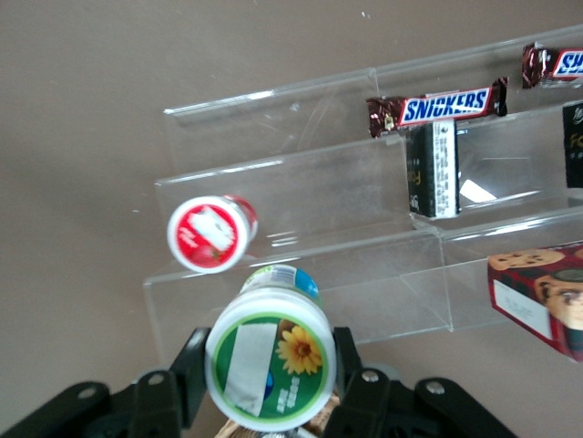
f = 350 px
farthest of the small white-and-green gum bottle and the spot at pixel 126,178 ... the spot at pixel 126,178
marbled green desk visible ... NO
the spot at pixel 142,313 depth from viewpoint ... 433 millimetres
